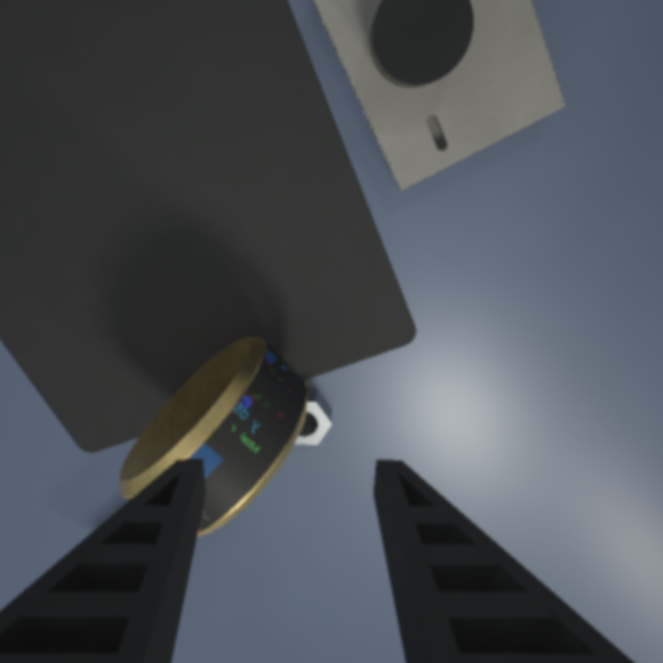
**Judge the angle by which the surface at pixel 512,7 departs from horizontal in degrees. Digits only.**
0

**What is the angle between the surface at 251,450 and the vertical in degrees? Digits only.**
49

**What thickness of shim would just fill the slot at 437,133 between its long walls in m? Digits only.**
0.004

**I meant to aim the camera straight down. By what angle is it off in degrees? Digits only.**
25

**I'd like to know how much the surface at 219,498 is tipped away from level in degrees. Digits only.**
14

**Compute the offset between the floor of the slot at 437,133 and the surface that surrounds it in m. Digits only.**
0.006

